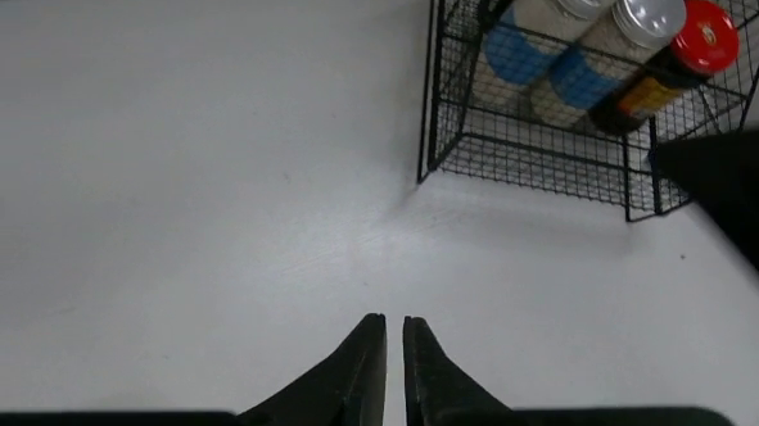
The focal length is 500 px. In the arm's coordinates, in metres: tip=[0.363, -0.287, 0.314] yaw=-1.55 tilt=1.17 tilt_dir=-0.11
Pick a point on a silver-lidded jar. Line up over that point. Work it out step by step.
Silver-lidded jar: pixel (646, 18)
Going straight down, the gripper lands at: (308, 377)
Error right in the picture: about 0.217 m
Error up in the picture: about 0.250 m
Picture right, in the arm's axes = (cos(yaw), sin(yaw)) = (cos(-1.55), sin(-1.55)) = (0.021, -1.000)
Picture up, in the arm's axes = (-sin(yaw), cos(yaw)) = (1.000, 0.021)
Move = error right * picture right + error up * picture up = 0.217 * (0.021, -1.000) + 0.250 * (1.000, 0.021) = (0.255, -0.212) m
Target = tip + move = (0.363, -0.287) + (0.255, -0.212) = (0.618, -0.499) m
Distance to move = sqrt(0.255^2 + (-0.212)^2) = 0.332 m
Lined up to begin with (within 0.02 m)? 0.332 >= 0.02, so no
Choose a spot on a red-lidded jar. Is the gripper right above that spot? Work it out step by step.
Red-lidded jar: pixel (703, 50)
Going straight down, the gripper lands at: (308, 377)
Error right in the picture: about 0.282 m
Error up in the picture: about 0.246 m
Picture right, in the arm's axes = (cos(yaw), sin(yaw)) = (cos(-1.55), sin(-1.55)) = (0.021, -1.000)
Picture up, in the arm's axes = (-sin(yaw), cos(yaw)) = (1.000, 0.021)
Move = error right * picture right + error up * picture up = 0.282 * (0.021, -1.000) + 0.246 * (1.000, 0.021) = (0.252, -0.277) m
Target = tip + move = (0.363, -0.287) + (0.252, -0.277) = (0.615, -0.564) m
Distance to move = sqrt(0.252^2 + (-0.277)^2) = 0.374 m
Lined up (within 0.02 m)? 0.374 >= 0.02, so no
